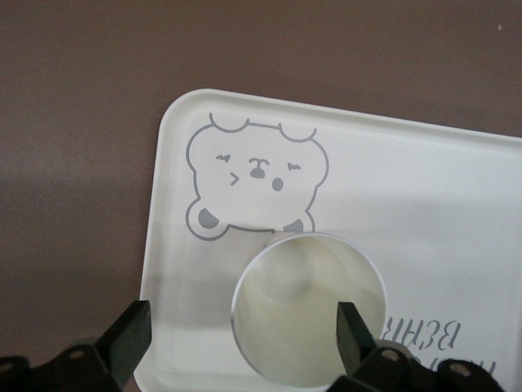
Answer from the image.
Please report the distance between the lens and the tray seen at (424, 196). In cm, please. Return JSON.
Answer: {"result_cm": 24.4}
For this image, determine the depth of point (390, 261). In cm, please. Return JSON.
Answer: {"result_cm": 24.2}
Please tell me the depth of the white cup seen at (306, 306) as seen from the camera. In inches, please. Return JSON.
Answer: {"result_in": 8.6}
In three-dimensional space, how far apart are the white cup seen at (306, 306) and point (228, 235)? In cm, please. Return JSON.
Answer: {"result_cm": 7.3}
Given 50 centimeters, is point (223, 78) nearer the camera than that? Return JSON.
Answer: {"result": true}
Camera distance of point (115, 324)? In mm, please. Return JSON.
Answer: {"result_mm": 127}
